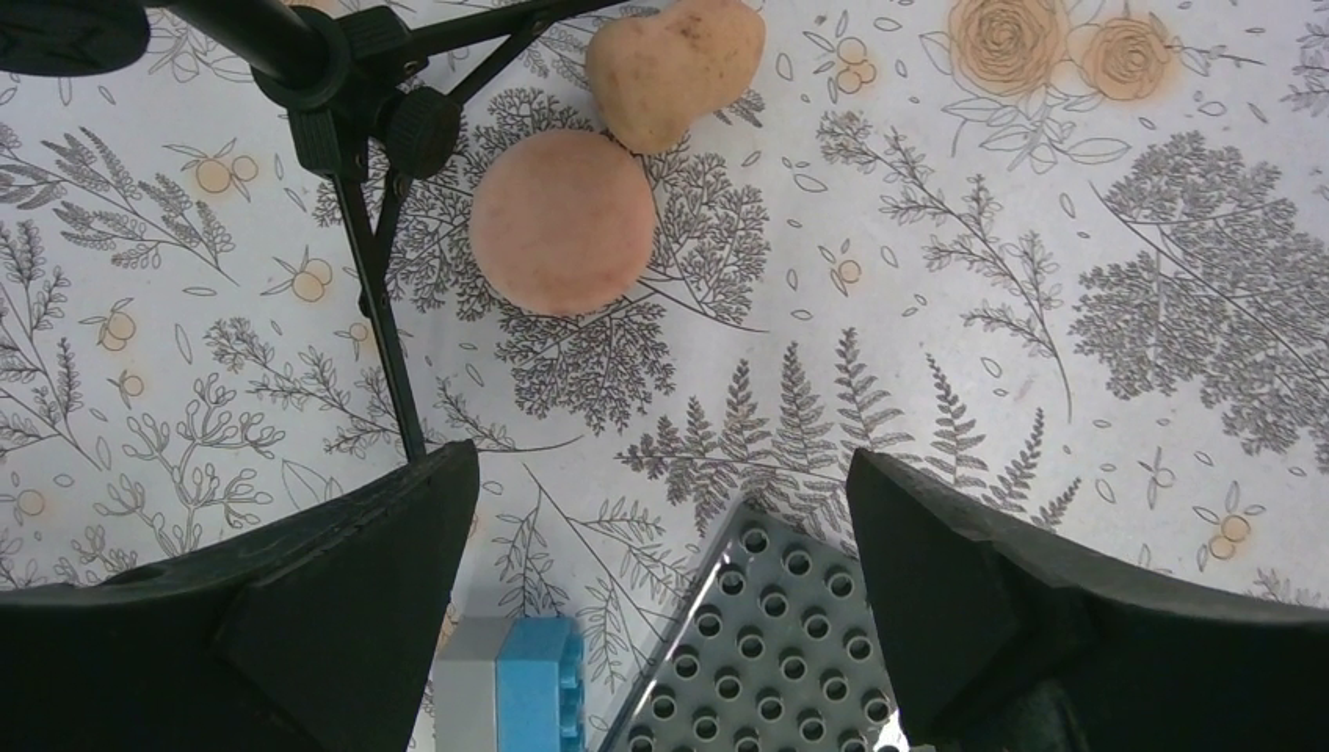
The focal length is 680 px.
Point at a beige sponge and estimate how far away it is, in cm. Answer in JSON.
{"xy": [674, 66], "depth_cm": 18.7}
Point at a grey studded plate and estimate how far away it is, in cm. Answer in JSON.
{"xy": [800, 643], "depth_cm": 22.5}
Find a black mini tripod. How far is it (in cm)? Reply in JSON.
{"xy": [345, 94], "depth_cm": 15.3}
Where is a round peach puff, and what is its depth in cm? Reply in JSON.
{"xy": [561, 224], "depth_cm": 21.1}
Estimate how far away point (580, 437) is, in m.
0.23
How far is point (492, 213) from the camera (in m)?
0.21
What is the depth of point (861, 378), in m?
0.23
